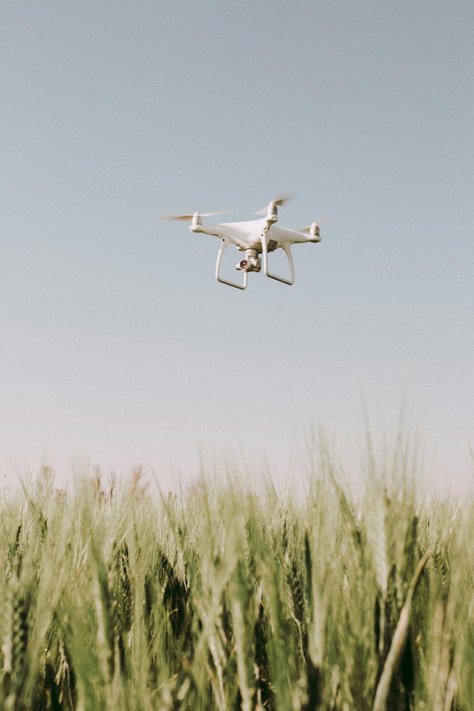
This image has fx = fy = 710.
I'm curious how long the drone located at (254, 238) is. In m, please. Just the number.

0.397

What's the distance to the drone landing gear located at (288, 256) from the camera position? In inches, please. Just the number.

70.7

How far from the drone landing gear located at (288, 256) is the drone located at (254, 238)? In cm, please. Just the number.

11.7

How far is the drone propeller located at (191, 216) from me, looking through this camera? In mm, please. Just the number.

1865

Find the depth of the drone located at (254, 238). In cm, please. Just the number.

172.4

